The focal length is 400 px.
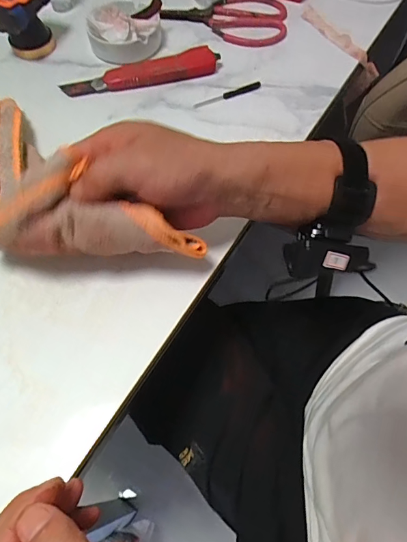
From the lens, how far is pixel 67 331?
323 mm

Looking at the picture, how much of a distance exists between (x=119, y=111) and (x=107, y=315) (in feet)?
0.792

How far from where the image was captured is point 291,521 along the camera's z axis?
39.4cm

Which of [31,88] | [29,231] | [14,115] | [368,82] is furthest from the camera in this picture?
[368,82]

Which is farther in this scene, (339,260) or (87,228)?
(339,260)

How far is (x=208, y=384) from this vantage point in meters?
0.471

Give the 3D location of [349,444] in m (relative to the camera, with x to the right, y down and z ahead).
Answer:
(0.122, 0.145, 0.334)

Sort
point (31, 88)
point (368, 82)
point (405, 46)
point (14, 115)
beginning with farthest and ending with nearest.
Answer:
point (405, 46) → point (368, 82) → point (31, 88) → point (14, 115)

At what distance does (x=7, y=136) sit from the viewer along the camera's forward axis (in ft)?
1.215

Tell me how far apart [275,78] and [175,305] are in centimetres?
29.5

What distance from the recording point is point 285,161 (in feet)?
0.978

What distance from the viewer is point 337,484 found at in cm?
33.4

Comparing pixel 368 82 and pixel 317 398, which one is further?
pixel 368 82

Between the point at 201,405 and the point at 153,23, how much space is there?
444mm

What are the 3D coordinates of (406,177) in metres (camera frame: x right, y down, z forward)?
(0.157, -0.073, 0.309)

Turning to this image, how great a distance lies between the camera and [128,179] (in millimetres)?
269

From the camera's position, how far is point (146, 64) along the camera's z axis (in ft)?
1.456

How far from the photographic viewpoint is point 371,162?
12.34 inches

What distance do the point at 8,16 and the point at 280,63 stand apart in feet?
0.987

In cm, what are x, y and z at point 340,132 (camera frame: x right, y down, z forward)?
(19.8, -20.0, 57.7)

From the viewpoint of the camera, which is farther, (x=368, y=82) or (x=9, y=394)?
(x=368, y=82)

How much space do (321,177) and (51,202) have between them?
19.6 centimetres

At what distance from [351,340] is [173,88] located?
0.366 m
